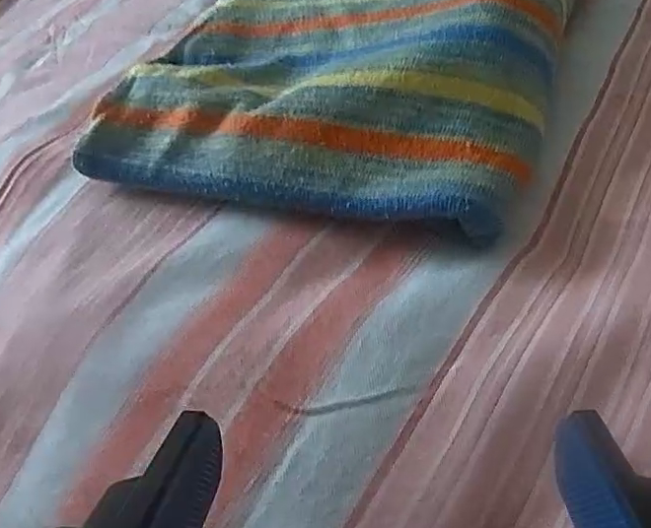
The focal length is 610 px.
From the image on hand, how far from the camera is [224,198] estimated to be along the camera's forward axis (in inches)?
8.54

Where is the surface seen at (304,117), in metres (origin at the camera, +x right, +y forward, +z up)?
(-0.008, 0.209, 0.051)

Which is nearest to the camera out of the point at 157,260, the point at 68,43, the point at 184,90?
the point at 157,260

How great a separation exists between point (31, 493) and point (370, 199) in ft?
0.470

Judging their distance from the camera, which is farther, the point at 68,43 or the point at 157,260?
the point at 68,43

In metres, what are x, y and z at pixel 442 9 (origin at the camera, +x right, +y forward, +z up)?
(0.045, 0.223, 0.102)

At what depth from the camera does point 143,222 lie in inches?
8.76

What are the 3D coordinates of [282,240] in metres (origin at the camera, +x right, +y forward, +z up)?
(-0.014, 0.195, 0.007)

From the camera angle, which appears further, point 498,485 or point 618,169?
point 618,169

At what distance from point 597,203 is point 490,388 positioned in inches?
2.82

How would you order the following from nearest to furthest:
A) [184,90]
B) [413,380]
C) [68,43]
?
1. [413,380]
2. [184,90]
3. [68,43]

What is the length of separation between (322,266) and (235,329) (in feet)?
0.106

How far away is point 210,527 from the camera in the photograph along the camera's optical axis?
0.459 feet

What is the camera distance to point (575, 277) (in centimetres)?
15.6

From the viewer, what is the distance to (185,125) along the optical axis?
234 mm

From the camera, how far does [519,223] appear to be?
17.4cm

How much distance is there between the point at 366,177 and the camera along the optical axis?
0.193 meters

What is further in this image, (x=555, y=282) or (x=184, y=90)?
(x=184, y=90)

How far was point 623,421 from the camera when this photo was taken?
0.126m

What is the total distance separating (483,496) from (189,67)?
0.212 metres

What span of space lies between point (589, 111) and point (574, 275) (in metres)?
0.078

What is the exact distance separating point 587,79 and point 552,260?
9.5cm

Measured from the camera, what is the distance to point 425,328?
6.26 inches
